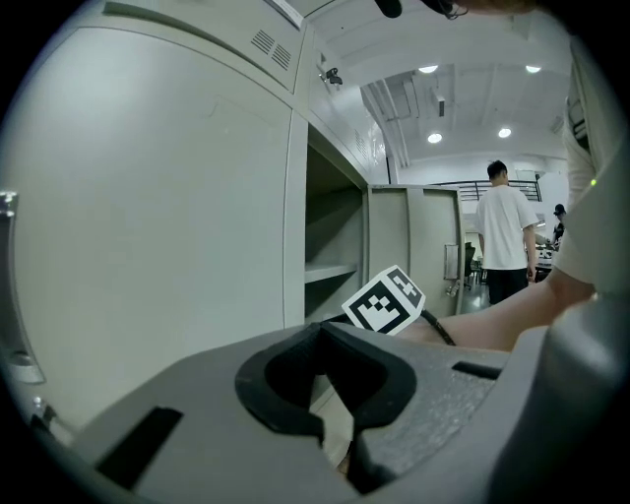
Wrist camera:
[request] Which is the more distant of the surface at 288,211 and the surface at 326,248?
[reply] The surface at 326,248.
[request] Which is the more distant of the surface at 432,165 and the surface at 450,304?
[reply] The surface at 432,165.
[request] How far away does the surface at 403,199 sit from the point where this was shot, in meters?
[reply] 0.343 meters.
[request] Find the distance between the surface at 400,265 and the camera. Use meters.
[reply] 0.354 meters.
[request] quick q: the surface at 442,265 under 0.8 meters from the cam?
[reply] Yes.
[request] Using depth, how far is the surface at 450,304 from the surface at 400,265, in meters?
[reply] 0.191 meters.
